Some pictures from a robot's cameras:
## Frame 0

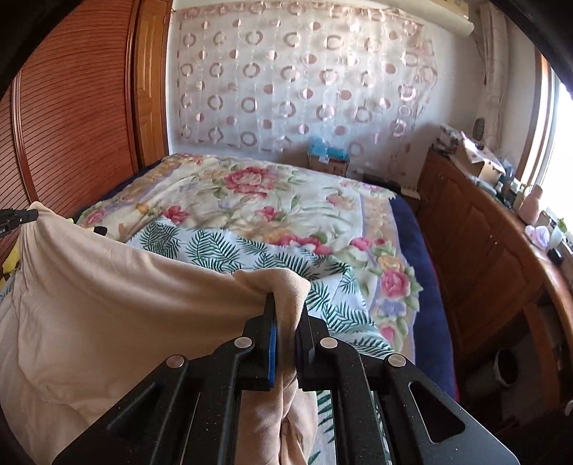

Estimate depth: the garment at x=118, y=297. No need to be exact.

0.14 meters

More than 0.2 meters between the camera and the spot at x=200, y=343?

nope

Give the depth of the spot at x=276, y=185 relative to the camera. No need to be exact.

1.04 meters

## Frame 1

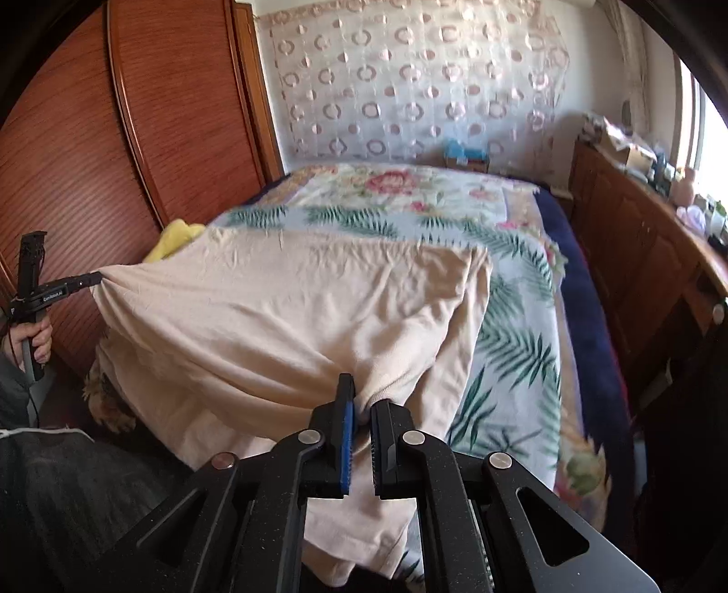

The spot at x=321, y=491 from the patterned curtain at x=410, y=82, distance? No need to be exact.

2.23 meters

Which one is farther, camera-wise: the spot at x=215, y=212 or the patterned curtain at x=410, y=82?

the patterned curtain at x=410, y=82

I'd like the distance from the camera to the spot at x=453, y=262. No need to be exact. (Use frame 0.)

1.09 meters

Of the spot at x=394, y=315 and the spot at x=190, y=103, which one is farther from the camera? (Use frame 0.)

the spot at x=190, y=103

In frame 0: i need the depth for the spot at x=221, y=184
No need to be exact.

1.01 meters

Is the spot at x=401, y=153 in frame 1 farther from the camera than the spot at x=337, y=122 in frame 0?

yep

